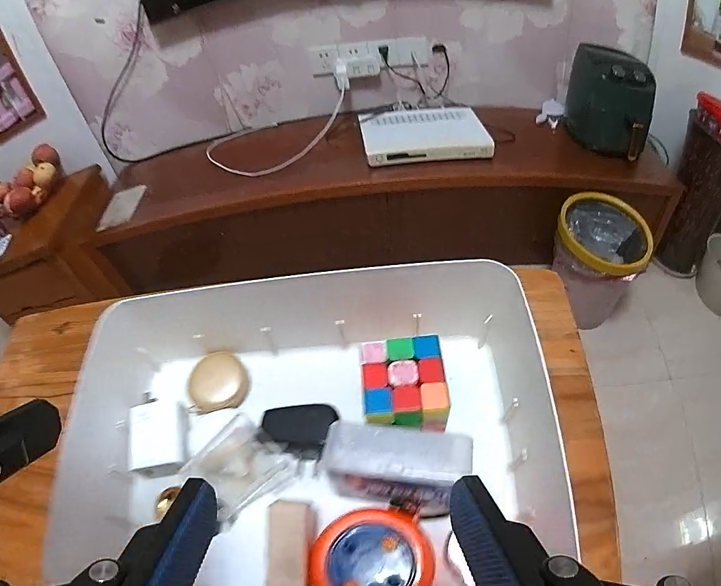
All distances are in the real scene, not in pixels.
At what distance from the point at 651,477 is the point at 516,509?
88.1 centimetres

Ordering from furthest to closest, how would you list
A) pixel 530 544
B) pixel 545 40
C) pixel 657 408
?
pixel 545 40, pixel 657 408, pixel 530 544

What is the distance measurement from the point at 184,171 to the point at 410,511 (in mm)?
1189

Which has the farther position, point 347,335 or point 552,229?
point 552,229

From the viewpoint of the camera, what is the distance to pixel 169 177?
3.776 ft

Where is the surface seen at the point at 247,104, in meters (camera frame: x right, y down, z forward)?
(-0.333, -0.597, 1.187)

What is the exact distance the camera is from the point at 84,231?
103.7cm

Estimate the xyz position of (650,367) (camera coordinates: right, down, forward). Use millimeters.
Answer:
(829, 165, 983)

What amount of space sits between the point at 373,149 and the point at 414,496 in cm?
90.5

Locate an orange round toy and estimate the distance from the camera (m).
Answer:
(370, 568), 0.204 m

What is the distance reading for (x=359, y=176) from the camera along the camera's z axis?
0.996m

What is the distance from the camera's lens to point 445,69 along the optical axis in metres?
1.120

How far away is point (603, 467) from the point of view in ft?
0.846

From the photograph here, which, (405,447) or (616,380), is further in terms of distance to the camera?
(616,380)

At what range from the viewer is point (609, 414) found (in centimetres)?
91.6

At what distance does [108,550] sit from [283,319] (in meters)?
0.223

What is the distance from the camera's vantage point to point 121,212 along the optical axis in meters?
1.086

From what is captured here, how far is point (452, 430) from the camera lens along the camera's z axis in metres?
0.289
